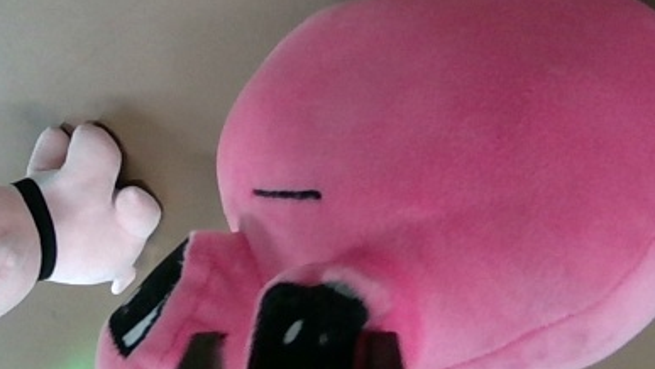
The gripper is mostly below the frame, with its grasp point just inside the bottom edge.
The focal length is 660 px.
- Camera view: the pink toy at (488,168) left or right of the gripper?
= right
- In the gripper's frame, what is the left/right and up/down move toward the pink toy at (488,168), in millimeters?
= right: 52 and up: 47
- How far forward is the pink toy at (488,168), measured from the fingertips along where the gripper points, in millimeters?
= 18
